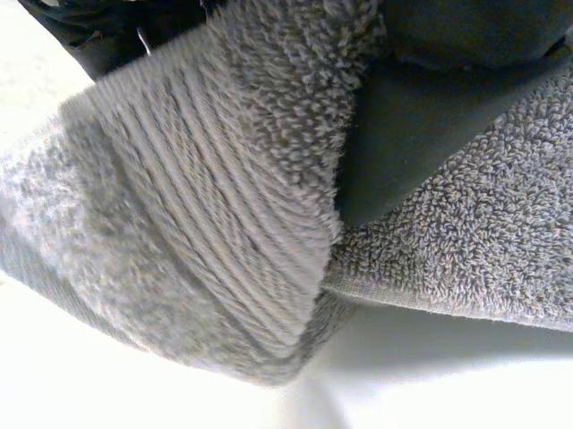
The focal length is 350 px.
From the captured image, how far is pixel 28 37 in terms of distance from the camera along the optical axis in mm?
531

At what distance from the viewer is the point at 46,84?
555 millimetres

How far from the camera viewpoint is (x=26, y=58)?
537mm
